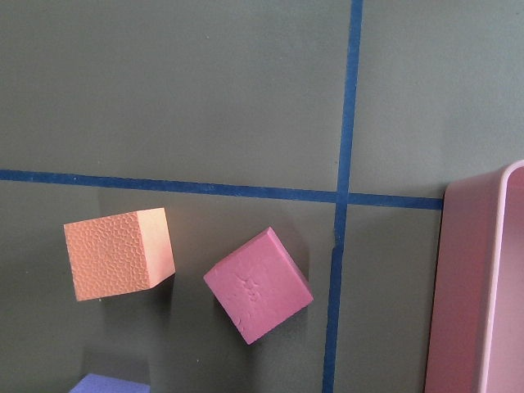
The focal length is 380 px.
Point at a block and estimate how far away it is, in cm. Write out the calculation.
Pixel: (257, 282)
Edges: (235, 250), (283, 320)
Size in the image = sqrt((283 - 235)^2 + (320 - 250)^2) = 85 px
True size: about 6.3 cm
Depth = focal length * true size / size in the image = 380 * 6.3 / 85 = 28.2 cm
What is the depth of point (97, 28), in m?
0.349
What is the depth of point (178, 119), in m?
0.345
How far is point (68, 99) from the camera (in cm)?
35.1
